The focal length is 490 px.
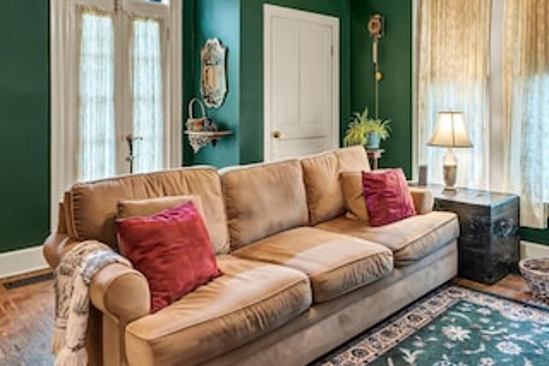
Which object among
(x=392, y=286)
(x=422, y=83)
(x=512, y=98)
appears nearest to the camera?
(x=392, y=286)

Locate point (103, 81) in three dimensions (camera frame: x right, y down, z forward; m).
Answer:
(-1.47, -0.90, 4.34)

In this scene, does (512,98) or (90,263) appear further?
(512,98)

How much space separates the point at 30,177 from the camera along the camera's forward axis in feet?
13.4

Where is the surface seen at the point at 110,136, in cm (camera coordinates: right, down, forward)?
(-141, -43, 443)

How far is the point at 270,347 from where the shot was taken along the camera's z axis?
2.32 metres

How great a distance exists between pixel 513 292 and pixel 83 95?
3705 mm

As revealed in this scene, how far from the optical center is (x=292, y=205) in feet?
10.7

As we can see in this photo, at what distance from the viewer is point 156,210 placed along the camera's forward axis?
8.09 ft

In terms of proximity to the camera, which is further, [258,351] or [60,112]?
[60,112]

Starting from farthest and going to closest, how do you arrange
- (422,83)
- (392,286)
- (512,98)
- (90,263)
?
(422,83), (512,98), (392,286), (90,263)

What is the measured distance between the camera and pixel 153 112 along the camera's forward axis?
4.68m

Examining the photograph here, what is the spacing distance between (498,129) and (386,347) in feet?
7.27

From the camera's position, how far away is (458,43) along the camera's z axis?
4.08 meters

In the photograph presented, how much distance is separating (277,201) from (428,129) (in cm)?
204

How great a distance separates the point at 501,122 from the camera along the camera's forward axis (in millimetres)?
3880

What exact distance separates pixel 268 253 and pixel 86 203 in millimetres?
969

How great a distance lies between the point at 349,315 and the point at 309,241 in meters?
0.47

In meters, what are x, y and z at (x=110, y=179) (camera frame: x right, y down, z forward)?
(-0.83, -0.04, 2.64)

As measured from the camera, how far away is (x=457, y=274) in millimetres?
3631

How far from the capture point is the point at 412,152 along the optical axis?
15.3ft

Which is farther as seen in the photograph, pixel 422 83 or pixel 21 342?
pixel 422 83

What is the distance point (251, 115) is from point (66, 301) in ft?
8.55
